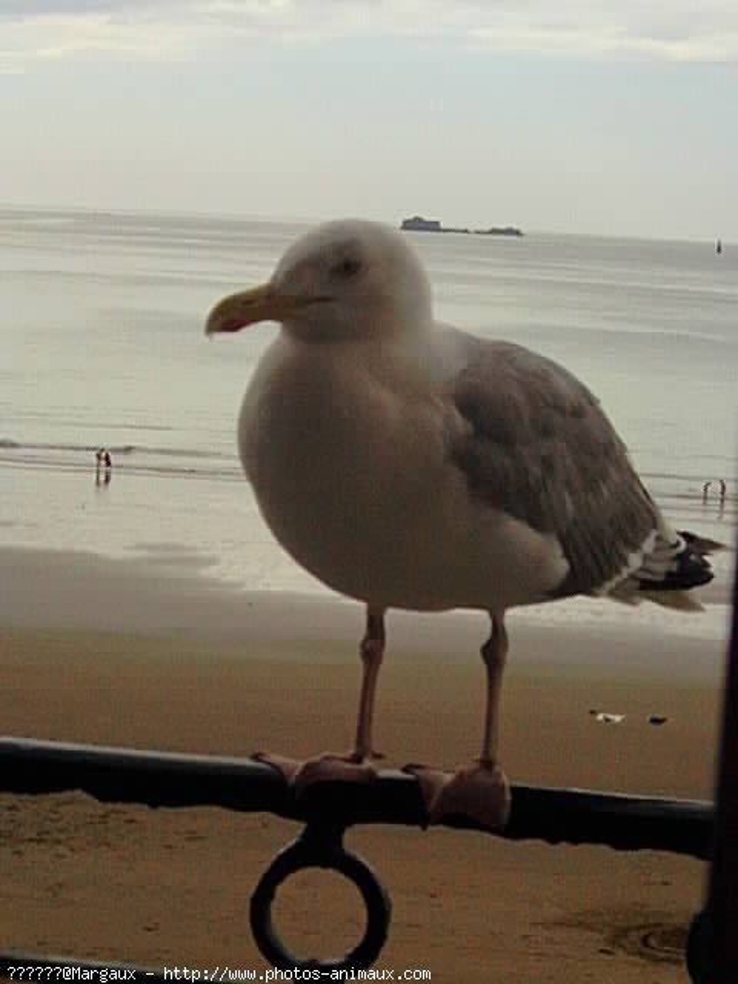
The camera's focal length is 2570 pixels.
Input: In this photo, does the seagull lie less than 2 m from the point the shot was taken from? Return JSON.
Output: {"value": true}
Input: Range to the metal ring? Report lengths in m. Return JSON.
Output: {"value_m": 1.61}
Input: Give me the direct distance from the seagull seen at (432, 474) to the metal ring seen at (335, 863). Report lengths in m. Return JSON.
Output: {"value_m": 0.26}
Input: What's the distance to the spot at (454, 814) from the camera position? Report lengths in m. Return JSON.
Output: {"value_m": 1.62}
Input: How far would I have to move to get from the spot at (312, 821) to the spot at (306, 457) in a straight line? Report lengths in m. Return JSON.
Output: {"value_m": 0.25}
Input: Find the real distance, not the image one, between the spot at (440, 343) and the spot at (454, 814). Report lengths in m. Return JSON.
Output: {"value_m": 0.30}
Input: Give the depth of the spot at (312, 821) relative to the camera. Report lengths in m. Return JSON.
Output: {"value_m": 1.63}
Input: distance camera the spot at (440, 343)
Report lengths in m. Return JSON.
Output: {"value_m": 1.62}
